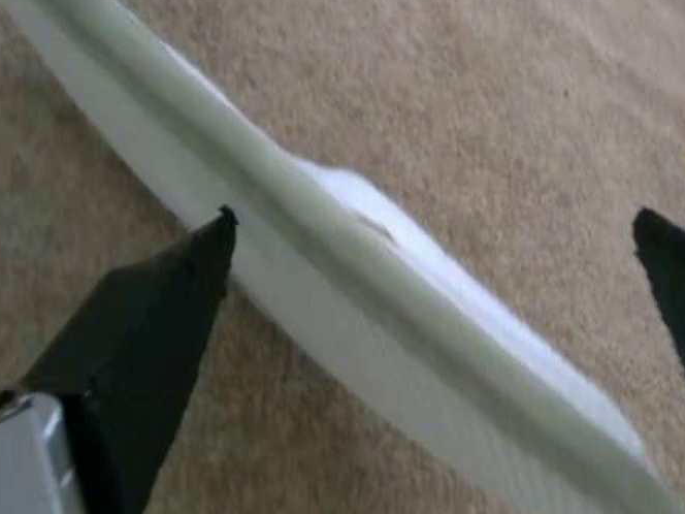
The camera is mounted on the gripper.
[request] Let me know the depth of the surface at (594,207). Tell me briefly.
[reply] Close to 0.382 m.
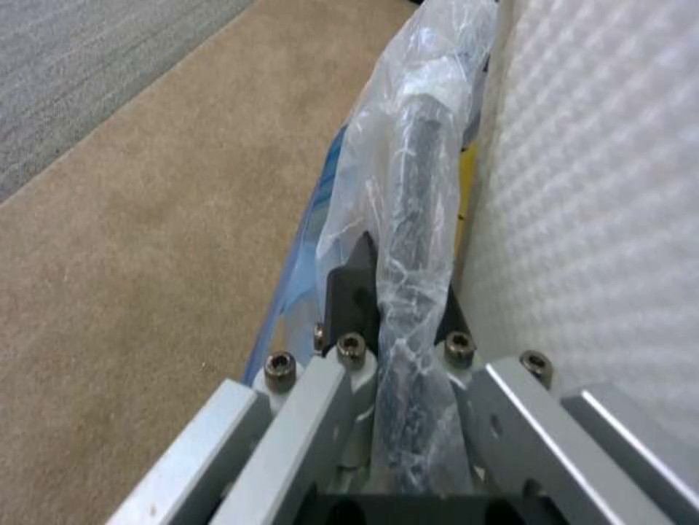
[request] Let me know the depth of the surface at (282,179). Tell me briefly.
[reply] Close to 0.623 m.
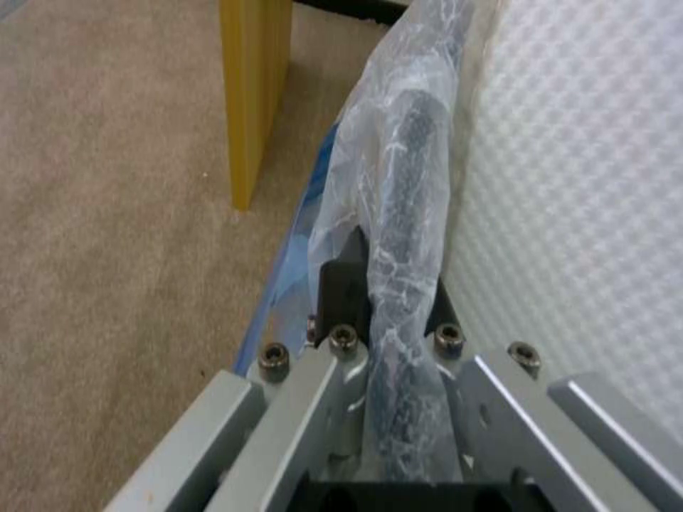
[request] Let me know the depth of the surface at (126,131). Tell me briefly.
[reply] Close to 0.574 m.
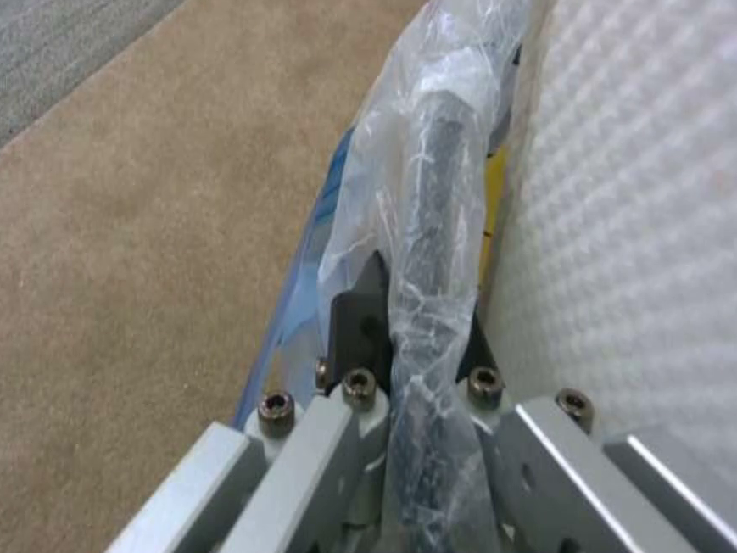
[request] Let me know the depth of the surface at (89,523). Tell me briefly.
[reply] Close to 0.340 m.
